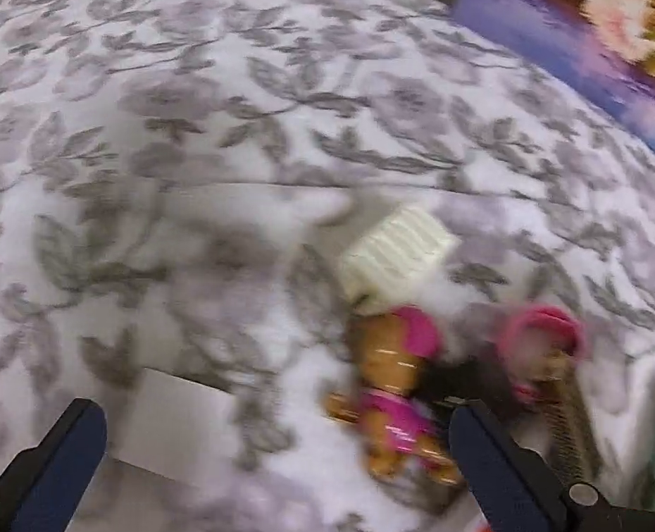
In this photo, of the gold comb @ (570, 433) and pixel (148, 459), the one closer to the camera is pixel (148, 459).
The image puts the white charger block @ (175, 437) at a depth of 15.5 cm.
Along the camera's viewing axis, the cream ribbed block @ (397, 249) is 18.8 cm out.
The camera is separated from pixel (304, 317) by 21.4 cm.
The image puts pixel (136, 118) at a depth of 25.9 cm.
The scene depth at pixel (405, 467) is 18.7 cm.
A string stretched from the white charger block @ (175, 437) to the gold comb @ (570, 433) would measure 18.2 cm.
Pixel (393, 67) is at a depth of 31.8 cm.
